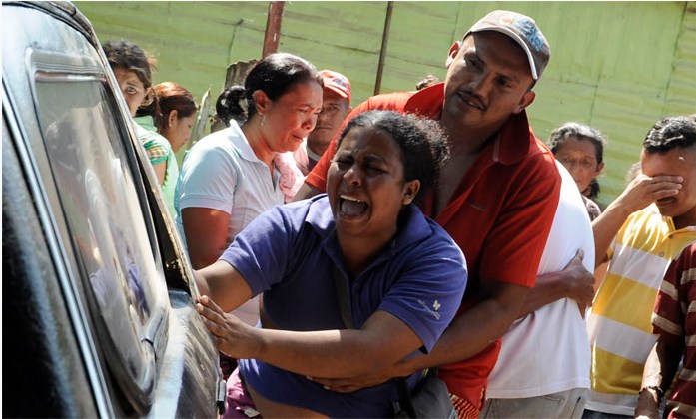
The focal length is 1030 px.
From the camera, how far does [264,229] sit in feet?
9.25

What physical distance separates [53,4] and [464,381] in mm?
2061

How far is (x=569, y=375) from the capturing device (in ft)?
12.8

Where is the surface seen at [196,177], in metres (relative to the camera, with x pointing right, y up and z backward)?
(-0.59, 0.13, -4.01)

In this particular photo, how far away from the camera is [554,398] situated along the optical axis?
152 inches

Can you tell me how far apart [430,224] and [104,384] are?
76.4 inches

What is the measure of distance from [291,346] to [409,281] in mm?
420

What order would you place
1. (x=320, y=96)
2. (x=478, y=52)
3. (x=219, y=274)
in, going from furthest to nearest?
(x=320, y=96) > (x=478, y=52) > (x=219, y=274)

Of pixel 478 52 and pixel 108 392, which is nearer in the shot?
pixel 108 392

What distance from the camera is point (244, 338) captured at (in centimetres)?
237

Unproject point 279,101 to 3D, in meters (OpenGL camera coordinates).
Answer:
(-0.29, 0.45, -4.31)

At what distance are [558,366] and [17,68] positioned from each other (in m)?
3.08

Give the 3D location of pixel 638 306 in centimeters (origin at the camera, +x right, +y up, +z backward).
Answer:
(141, -47, -497)

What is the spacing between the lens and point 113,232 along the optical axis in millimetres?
1502

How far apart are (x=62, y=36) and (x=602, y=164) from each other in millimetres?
5176

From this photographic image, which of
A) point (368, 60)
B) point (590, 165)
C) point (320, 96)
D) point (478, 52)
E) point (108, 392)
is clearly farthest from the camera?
point (368, 60)

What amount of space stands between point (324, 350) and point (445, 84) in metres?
1.30

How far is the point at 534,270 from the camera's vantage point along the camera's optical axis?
3.31 metres

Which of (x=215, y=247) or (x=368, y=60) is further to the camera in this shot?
(x=368, y=60)

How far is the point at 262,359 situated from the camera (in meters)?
2.48

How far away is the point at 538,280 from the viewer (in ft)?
12.5

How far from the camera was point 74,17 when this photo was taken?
1784 mm

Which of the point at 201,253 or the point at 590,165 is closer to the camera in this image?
the point at 201,253
